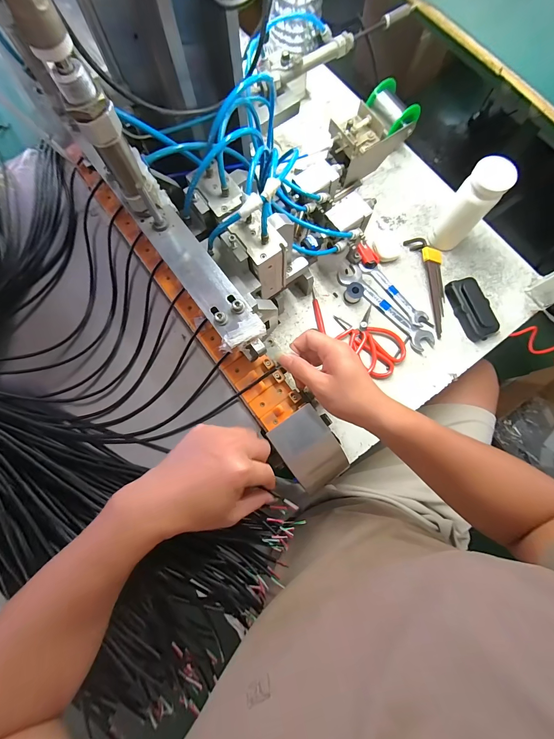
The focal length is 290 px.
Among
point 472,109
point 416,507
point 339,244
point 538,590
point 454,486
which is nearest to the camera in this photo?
point 538,590

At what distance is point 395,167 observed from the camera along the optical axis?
0.56 metres

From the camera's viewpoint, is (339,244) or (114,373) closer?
(114,373)

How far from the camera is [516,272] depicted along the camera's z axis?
1.686ft

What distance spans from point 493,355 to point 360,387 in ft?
3.65

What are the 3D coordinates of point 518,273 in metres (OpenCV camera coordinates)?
(0.428, -0.170, 0.514)

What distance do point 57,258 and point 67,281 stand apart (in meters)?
0.04

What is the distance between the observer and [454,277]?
503 millimetres

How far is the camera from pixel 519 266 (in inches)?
20.25

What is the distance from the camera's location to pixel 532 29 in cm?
44.3

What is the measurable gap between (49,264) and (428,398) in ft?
1.93

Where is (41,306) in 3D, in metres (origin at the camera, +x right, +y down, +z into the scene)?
(-0.306, -0.081, 0.376)

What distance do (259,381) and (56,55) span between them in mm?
287

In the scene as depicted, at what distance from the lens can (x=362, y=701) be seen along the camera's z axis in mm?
172

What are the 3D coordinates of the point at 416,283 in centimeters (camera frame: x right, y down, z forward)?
(24.6, -15.2, 51.0)

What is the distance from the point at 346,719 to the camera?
165mm

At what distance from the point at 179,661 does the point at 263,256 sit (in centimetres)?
42.1

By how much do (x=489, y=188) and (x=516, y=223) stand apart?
3.289 feet

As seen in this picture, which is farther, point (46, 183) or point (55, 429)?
point (46, 183)

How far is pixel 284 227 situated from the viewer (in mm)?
334

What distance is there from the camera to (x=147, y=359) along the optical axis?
360 millimetres

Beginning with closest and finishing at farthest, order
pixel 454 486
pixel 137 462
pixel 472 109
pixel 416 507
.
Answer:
pixel 454 486 < pixel 137 462 < pixel 416 507 < pixel 472 109

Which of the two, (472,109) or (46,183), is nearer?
(46,183)
